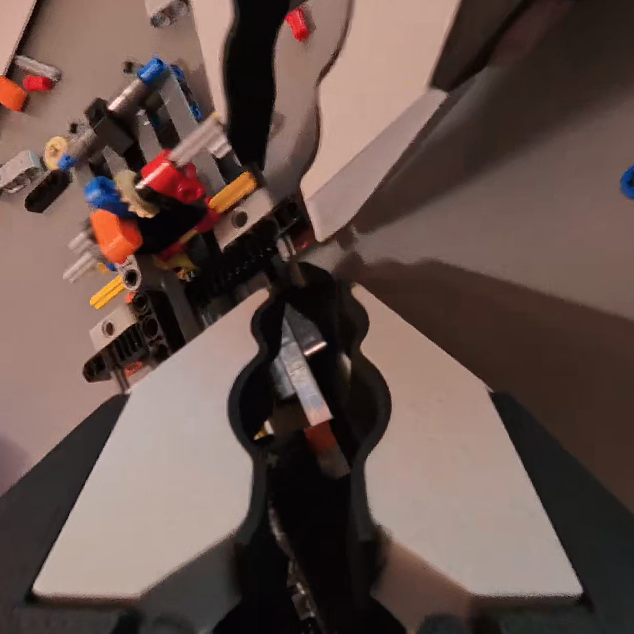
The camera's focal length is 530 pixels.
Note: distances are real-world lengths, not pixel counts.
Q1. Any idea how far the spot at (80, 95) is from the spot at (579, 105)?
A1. 17.9 centimeters

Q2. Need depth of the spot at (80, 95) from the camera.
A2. 21.2 centimeters

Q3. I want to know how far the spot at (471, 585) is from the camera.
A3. 6.2 centimeters

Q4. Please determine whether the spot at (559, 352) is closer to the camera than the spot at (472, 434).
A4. no

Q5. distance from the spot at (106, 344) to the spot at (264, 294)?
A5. 7.2 centimeters

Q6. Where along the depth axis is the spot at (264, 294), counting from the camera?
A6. 12.6 centimeters

